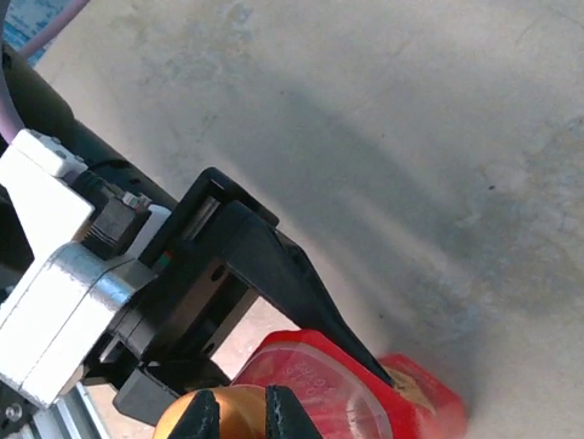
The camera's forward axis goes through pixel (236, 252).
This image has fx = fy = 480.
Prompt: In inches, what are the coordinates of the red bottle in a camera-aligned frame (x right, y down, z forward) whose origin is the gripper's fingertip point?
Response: (1.6, 0.7, 1.3)

